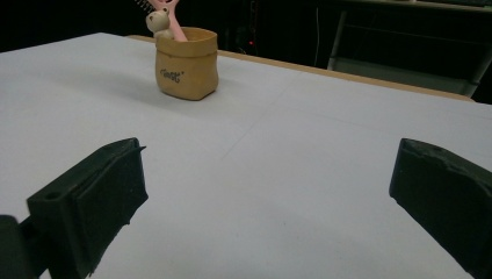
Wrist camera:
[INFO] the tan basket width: 77mm
